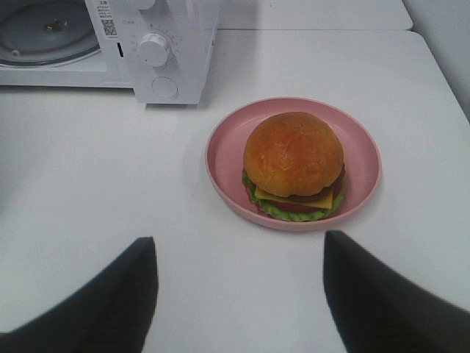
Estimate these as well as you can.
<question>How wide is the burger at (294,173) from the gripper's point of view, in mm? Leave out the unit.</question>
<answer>101</answer>
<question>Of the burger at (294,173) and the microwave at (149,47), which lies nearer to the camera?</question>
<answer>burger</answer>
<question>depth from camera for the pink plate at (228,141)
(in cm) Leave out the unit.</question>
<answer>48</answer>
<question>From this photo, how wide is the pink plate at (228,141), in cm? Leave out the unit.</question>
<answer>20</answer>
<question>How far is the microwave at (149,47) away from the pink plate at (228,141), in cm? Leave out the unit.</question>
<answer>15</answer>
